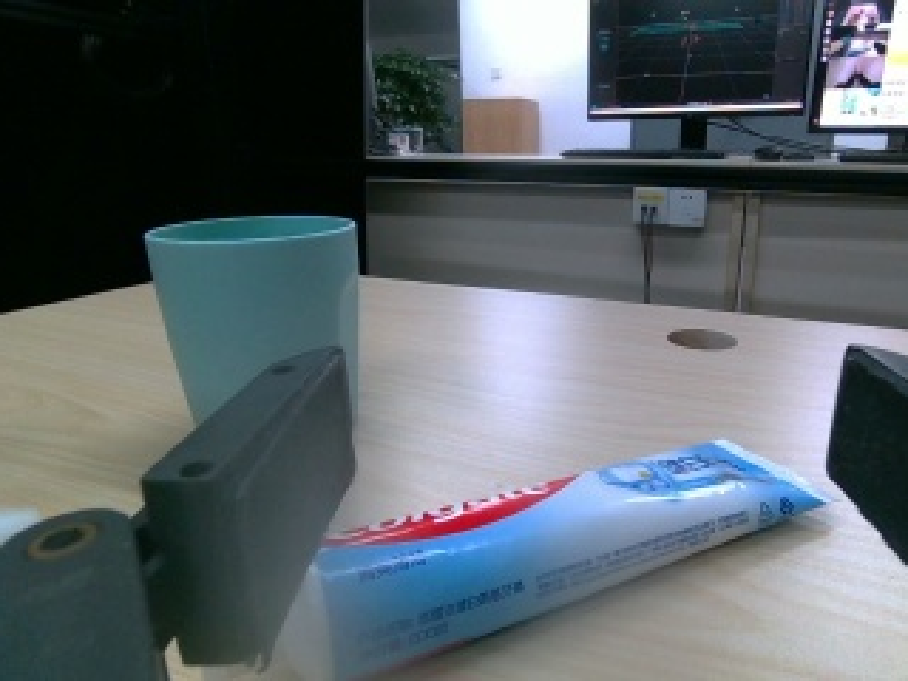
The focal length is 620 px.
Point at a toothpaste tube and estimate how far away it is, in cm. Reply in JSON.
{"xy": [424, 580], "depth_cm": 15.8}
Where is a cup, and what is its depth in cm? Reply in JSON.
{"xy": [256, 276], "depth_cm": 23.8}
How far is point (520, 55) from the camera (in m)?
2.367
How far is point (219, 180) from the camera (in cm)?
133.6
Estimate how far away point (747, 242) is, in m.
1.405
